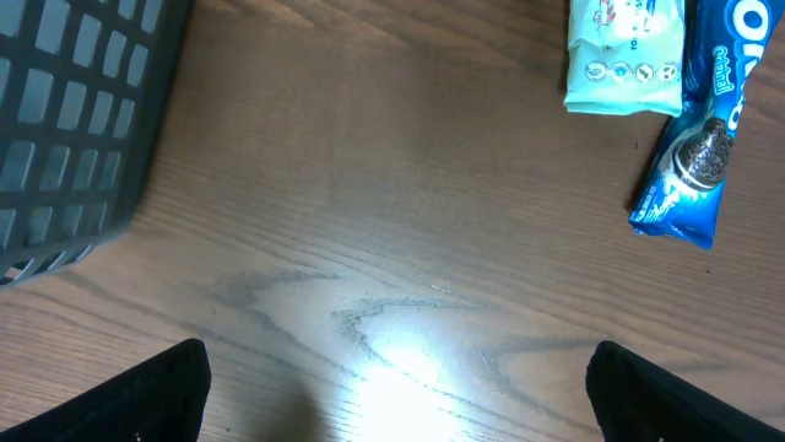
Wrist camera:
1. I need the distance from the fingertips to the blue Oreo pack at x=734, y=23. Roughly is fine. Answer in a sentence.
The blue Oreo pack at x=734, y=23 is located 30 cm from the end effector's fingertips.
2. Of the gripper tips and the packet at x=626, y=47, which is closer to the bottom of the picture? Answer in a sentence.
The gripper tips are nearer the bottom of the picture than the packet at x=626, y=47.
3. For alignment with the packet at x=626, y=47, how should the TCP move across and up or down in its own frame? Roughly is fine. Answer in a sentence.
The end effector points straight at the packet at x=626, y=47 after shifting 15 cm to the right and 6 cm up.
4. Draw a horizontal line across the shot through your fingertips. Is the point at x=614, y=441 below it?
Yes.
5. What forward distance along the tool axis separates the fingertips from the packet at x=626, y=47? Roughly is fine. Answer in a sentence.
Depth-wise, along the approach, the packet at x=626, y=47 lies in front of the fingers by 21 cm.
